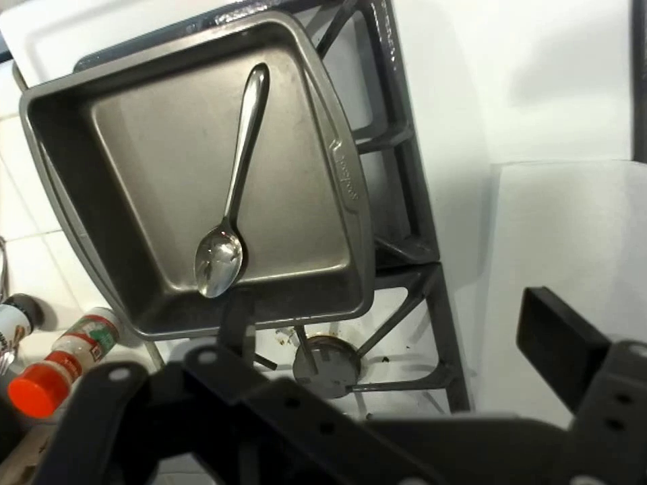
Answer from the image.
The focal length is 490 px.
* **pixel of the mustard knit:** no mustard knit in this image
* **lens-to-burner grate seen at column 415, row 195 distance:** 40 centimetres
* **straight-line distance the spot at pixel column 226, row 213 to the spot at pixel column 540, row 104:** 25 centimetres
